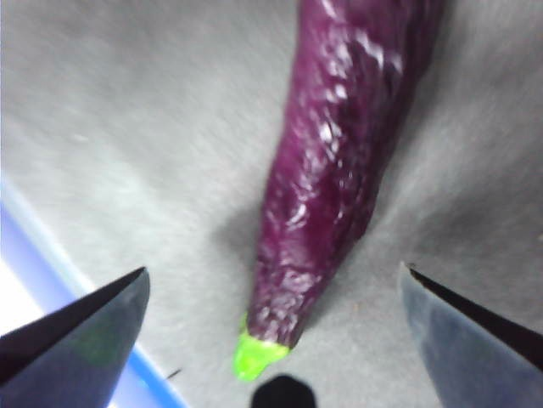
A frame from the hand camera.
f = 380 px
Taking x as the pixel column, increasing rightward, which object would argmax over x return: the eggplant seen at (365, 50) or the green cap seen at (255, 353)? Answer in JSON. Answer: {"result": "the eggplant"}
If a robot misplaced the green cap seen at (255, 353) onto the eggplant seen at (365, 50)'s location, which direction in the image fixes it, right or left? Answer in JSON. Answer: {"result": "left"}
